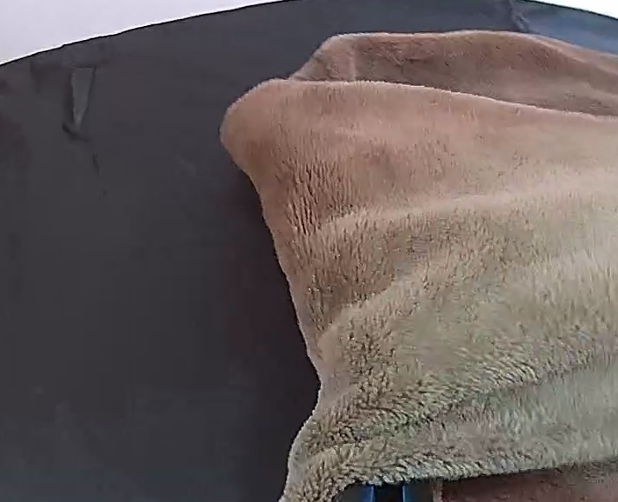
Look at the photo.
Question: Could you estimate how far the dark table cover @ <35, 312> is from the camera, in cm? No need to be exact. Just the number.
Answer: 21

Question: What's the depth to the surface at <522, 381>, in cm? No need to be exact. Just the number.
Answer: 12

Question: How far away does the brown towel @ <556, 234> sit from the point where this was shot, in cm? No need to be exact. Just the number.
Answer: 14

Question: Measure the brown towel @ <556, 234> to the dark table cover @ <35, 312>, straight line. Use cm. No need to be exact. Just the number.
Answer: 20

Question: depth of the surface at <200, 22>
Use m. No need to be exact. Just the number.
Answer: 0.43

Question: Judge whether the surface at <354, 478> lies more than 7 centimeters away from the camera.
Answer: yes

